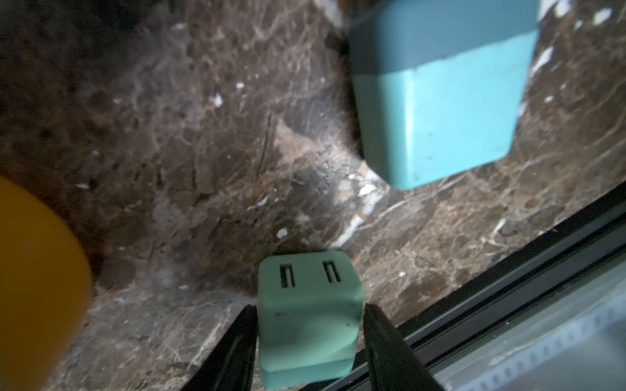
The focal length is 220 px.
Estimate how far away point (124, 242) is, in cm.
7.9
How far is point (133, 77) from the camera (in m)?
0.062
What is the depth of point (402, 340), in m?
0.072
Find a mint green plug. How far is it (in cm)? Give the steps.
Location: (309, 285)
Edge pixels: (258, 320), (360, 318)
Size in the image = √((360 − 258)² + (320 − 318)²) = 102 px
Physical size ≈ 3.7 cm
Depth = focal length × physical size ÷ size in the image = 220 × 3.7 ÷ 102 = 8.0 cm
